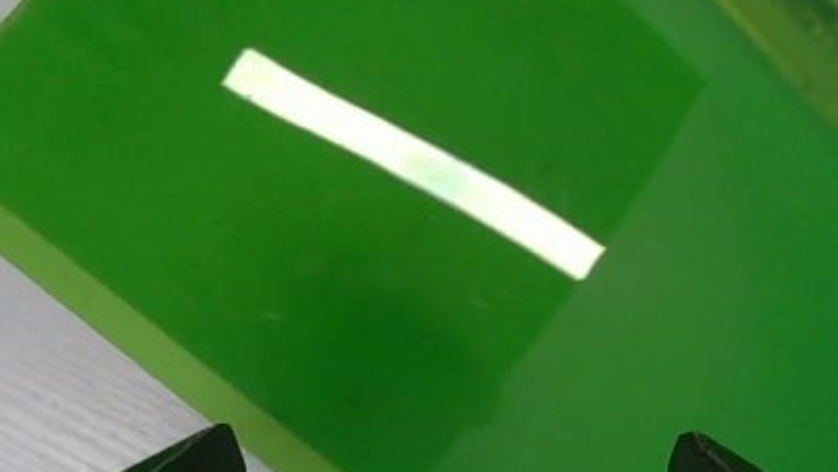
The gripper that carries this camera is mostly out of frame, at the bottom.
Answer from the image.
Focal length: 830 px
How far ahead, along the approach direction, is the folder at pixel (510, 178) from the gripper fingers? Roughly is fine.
5 inches.
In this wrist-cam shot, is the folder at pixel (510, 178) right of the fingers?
Yes.
